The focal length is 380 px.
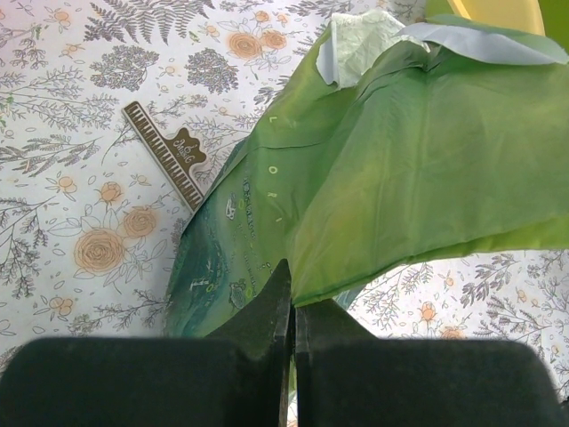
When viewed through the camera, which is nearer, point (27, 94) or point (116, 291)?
point (116, 291)

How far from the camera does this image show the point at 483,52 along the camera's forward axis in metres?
0.125

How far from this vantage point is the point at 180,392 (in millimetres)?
31

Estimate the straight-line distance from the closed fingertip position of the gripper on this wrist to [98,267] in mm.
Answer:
243

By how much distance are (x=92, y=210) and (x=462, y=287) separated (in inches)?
15.18

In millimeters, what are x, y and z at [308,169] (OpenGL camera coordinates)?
(10, 19, -161)

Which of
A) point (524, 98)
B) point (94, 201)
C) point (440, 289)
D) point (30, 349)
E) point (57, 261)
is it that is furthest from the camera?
point (440, 289)

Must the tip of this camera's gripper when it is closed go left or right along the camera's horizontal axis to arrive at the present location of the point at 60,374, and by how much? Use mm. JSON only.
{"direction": "left", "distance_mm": 23}

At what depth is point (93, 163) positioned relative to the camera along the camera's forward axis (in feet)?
1.185

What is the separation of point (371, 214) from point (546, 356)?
0.441m

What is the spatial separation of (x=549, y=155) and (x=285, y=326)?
0.079 m

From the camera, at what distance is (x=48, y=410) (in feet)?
0.099

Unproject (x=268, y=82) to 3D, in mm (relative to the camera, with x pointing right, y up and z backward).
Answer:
(-19, 154, -450)

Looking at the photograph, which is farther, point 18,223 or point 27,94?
point 27,94

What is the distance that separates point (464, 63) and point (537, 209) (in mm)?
66

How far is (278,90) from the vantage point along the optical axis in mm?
449

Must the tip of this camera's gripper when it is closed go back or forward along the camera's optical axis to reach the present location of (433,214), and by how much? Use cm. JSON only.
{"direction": "back", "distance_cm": 5.3}

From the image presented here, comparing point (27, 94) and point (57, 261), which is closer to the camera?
point (57, 261)

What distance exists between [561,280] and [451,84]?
46.0 cm

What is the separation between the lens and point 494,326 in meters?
0.408

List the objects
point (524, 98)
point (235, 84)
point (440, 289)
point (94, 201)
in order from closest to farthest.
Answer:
1. point (524, 98)
2. point (94, 201)
3. point (440, 289)
4. point (235, 84)

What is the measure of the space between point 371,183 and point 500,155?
35 mm

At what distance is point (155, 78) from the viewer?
41.2 cm

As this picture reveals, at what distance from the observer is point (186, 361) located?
32 mm

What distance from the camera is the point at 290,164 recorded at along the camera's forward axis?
0.165 meters

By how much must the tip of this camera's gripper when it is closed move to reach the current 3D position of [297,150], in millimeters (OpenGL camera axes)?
(1, 47, -17)

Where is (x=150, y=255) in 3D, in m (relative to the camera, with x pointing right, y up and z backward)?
(-0.118, -0.037, -0.344)
